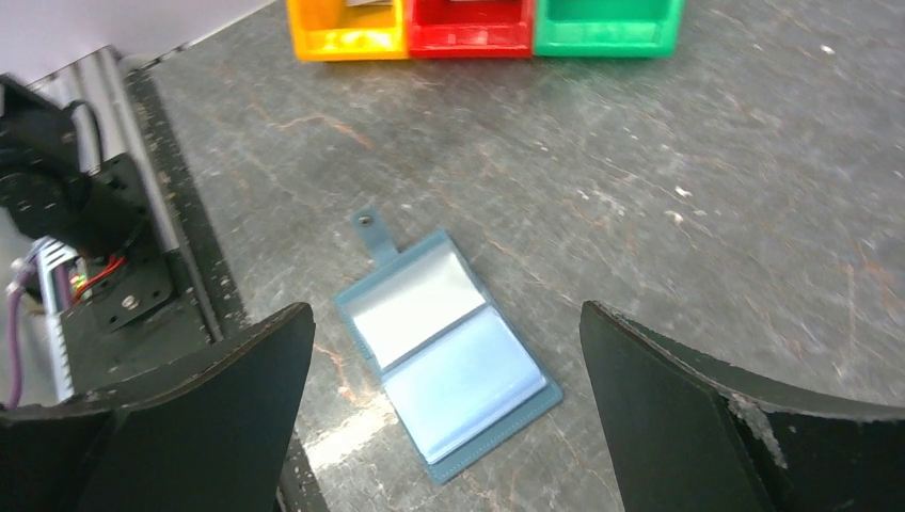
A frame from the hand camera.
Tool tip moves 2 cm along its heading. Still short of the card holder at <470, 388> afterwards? Yep.
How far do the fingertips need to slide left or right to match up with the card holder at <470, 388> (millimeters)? Approximately 15 mm to the right.
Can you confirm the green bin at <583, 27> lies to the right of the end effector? Yep.
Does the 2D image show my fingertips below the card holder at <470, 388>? Nope.
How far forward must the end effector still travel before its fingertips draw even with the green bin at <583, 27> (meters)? 0.332 m from the fingertips.
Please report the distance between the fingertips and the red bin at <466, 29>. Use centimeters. Around 36.1 cm, I'd say.
